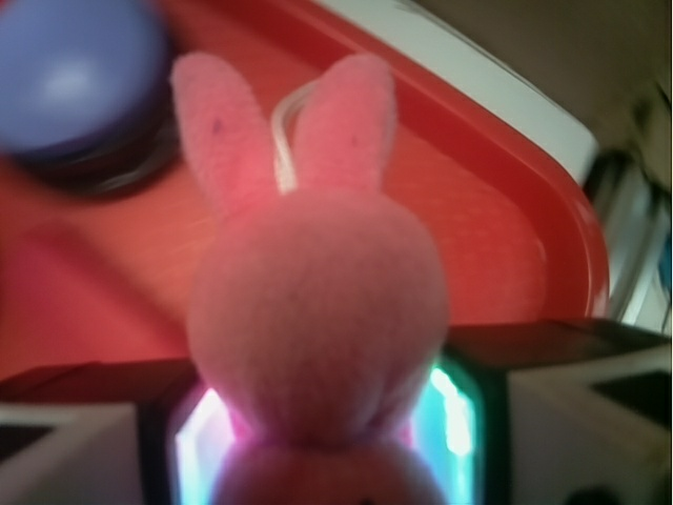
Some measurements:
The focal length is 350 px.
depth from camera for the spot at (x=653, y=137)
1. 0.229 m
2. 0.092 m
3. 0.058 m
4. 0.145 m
4
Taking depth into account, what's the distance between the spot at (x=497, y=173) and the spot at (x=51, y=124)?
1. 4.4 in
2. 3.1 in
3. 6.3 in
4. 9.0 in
3
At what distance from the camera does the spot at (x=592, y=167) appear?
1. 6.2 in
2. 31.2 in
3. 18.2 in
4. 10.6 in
1
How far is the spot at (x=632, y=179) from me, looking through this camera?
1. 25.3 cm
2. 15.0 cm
2
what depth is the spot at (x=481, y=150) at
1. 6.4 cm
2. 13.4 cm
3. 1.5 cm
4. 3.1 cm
2
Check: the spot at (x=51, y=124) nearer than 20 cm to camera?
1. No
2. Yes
2
